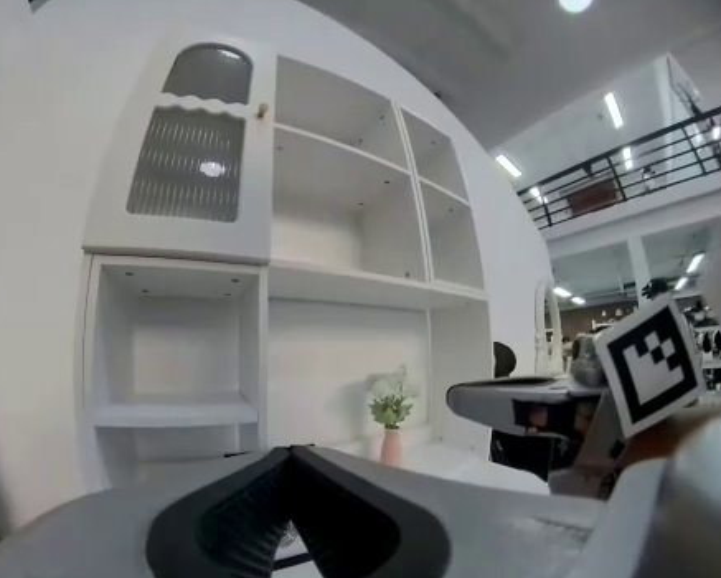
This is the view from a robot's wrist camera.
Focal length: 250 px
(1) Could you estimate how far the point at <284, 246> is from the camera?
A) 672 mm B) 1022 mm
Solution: A) 672 mm
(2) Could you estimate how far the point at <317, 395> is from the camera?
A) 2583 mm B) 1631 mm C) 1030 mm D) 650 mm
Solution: D) 650 mm
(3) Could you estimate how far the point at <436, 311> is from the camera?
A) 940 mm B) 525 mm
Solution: A) 940 mm
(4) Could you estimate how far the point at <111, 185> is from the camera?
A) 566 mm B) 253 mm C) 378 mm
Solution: B) 253 mm
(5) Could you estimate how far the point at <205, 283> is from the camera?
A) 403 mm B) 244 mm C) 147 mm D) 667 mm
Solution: A) 403 mm
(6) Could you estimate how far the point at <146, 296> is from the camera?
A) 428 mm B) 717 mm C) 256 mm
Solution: A) 428 mm
